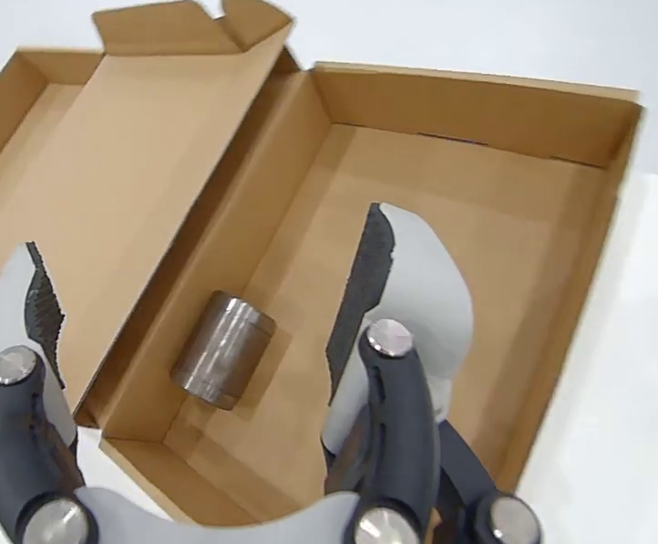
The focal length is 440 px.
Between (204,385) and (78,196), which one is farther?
(78,196)

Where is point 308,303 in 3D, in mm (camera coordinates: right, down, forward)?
(-18, 23, 333)

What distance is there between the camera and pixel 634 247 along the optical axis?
285mm

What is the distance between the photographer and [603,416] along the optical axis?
263 mm

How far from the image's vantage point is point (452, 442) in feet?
0.319

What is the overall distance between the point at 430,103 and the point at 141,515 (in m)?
0.318

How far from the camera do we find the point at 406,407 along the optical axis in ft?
0.263

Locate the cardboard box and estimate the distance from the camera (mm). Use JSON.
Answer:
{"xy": [486, 204], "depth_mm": 323}

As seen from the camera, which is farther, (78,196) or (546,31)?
(546,31)

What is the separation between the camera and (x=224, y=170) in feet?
1.054

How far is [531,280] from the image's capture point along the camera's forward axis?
0.300 meters

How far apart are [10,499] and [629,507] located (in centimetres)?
28.7

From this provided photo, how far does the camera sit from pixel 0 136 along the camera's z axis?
0.524 meters

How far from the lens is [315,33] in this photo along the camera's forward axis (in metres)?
1.457

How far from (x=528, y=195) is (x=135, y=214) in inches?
11.06

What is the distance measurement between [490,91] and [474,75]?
0.049 feet

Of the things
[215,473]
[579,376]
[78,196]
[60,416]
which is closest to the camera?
[60,416]

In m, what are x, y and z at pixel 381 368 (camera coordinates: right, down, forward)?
(0.009, 0.017, 0.085)
